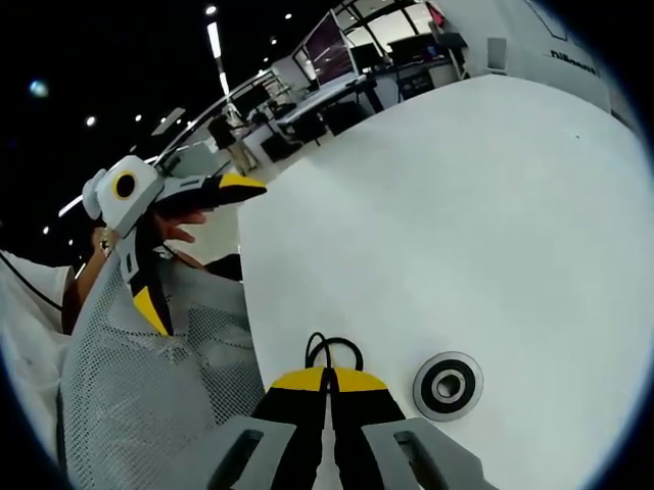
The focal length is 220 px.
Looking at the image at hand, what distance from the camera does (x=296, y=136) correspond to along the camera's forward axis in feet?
10.23

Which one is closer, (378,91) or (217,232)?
(378,91)

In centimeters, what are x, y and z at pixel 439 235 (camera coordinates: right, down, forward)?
(9.7, -2.2, 17.2)

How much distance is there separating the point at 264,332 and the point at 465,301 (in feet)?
0.60

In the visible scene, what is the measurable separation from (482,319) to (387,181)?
0.20 m

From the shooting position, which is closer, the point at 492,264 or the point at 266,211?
the point at 492,264

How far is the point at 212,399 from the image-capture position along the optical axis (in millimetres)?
152

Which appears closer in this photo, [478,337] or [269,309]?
[478,337]

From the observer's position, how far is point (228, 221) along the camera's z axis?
2.65 m

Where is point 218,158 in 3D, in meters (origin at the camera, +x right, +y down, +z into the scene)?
(-2.749, -2.513, 4.391)

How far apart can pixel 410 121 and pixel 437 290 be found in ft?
1.25

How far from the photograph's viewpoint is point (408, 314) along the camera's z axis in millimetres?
146

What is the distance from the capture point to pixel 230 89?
3.50m

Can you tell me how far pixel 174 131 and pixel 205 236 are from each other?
3.34 metres

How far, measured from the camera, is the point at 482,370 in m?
0.10

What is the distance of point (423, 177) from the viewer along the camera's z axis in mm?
230

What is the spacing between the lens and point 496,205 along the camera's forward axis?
0.511 feet
